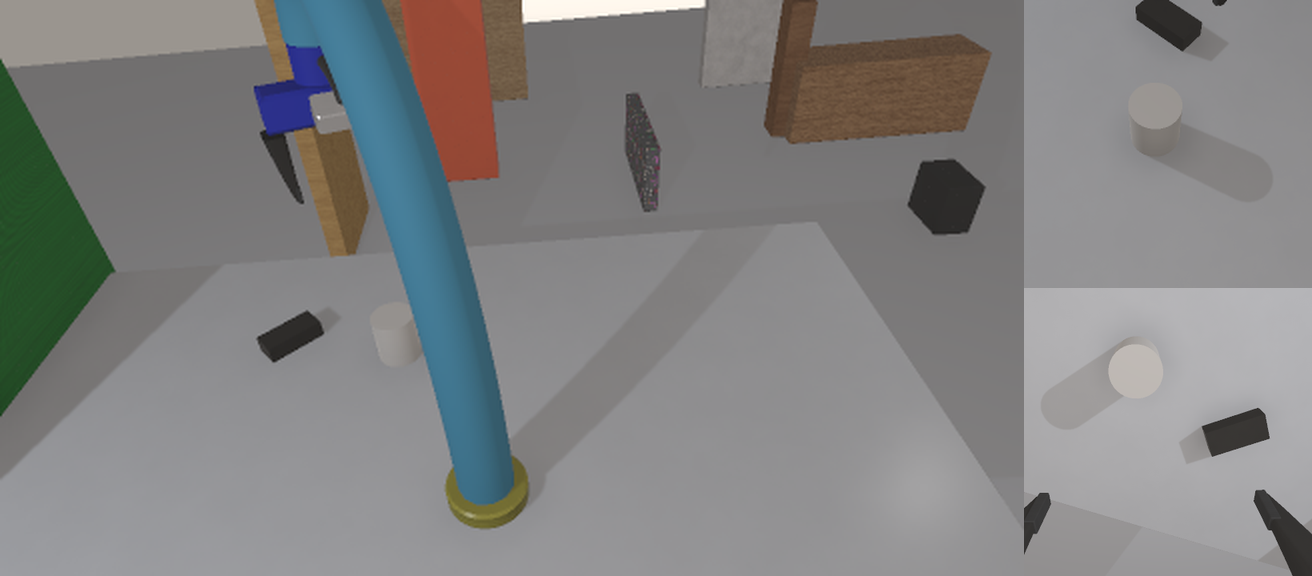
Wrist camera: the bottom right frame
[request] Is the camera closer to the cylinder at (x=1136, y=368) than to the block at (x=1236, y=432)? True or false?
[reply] true
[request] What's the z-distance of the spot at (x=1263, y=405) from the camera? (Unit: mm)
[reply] Roughly 403 mm.
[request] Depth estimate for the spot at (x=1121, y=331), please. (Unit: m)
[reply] Depth: 0.347 m.
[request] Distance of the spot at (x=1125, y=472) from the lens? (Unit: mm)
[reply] Its depth is about 430 mm.
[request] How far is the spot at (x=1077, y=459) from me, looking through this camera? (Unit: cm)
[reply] The depth is 41.4 cm.
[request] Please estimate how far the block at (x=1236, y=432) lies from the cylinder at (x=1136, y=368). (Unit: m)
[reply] roughly 0.166 m
